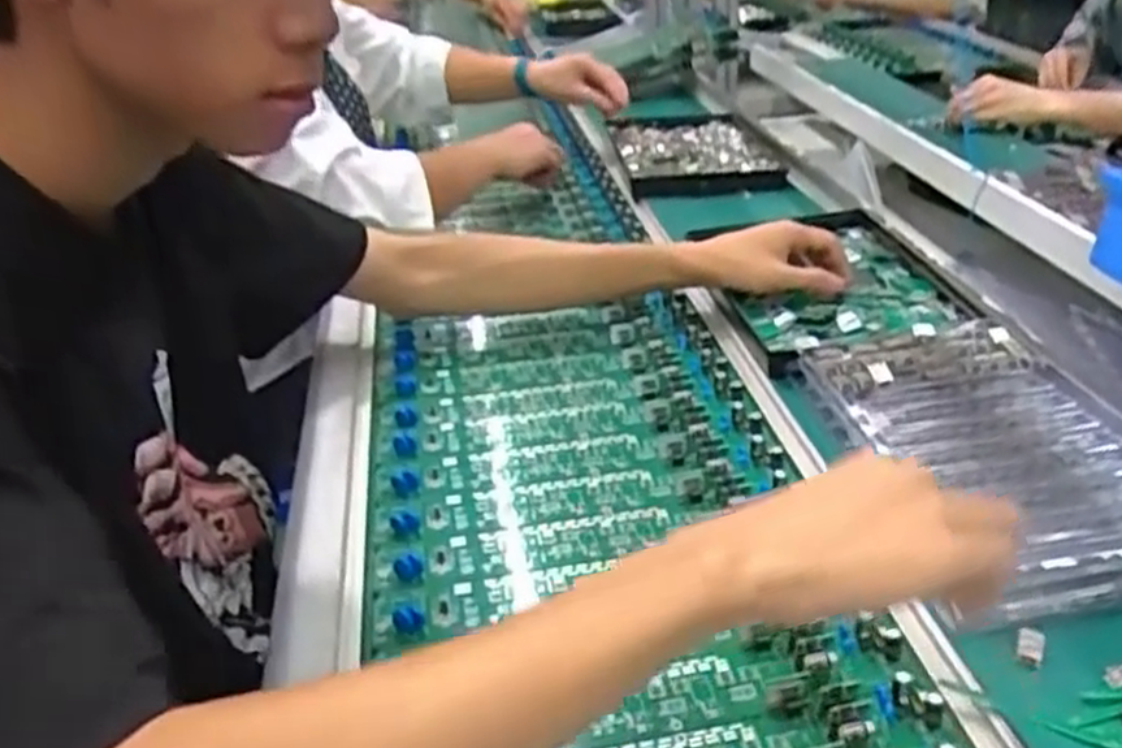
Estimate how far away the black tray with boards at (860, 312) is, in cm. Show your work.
Opposite edges: (721, 296), (980, 314)
Physical size: about 23.4 cm
Size in pixels = sqrt((980 - 721)^2 + (314 - 296)^2) = 260 px
Focal length: about 1010 px
Depth = focal length * physical size / size in pixels = 1010 * 23.4 / 260 = 90.9 cm
